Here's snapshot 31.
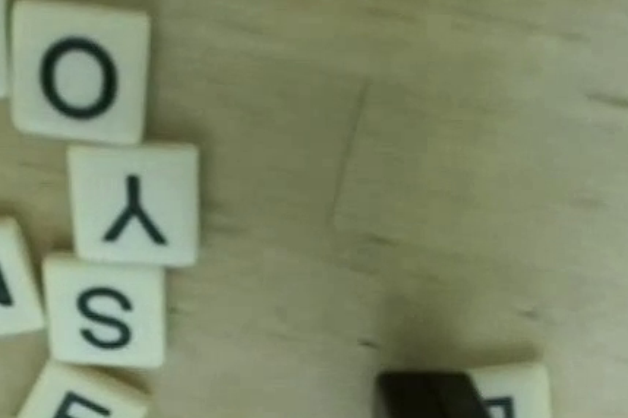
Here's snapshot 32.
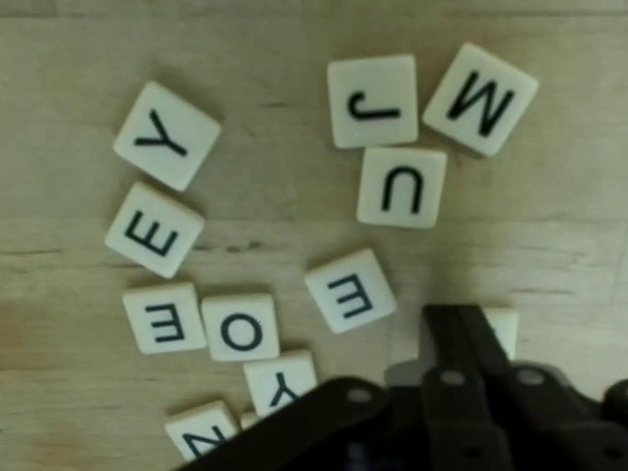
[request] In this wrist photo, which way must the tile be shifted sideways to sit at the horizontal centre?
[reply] Left.
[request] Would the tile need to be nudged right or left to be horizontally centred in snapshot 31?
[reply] Right.
